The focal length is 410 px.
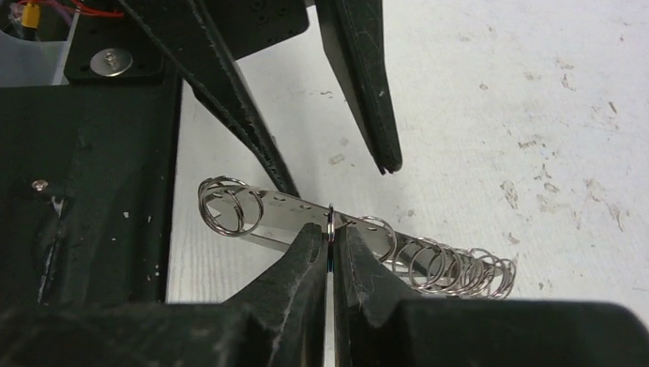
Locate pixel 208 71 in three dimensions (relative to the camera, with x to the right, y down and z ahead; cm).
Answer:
(-3.7, -3.5, 13.1)

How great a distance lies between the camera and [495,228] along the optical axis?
26.4 cm

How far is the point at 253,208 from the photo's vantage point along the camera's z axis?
148 millimetres

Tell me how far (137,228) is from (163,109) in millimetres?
94

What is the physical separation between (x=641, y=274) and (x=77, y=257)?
0.349 m

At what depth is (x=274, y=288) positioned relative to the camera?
0.087m

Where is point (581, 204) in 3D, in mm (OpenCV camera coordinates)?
(181, 14, 277)

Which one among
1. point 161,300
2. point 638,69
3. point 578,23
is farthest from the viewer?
point 578,23

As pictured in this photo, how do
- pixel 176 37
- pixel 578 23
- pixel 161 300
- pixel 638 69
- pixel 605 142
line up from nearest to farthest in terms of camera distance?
1. pixel 176 37
2. pixel 161 300
3. pixel 605 142
4. pixel 638 69
5. pixel 578 23

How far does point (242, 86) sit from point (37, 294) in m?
0.184

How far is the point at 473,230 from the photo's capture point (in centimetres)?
26.3

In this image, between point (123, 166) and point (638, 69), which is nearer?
point (123, 166)

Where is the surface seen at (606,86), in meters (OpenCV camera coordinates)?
(0.244, -0.084, 0.341)

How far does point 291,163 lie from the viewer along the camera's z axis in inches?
11.09

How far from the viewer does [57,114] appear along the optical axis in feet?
0.951

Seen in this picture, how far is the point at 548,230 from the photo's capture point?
265 millimetres

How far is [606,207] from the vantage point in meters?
0.277

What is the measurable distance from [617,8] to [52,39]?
0.526 metres

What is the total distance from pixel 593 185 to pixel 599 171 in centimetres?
1.6

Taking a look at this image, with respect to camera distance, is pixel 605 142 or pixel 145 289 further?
pixel 605 142

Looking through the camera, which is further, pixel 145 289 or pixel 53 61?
pixel 53 61

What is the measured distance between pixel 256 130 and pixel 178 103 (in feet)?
0.626

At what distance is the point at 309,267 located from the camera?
0.102 m
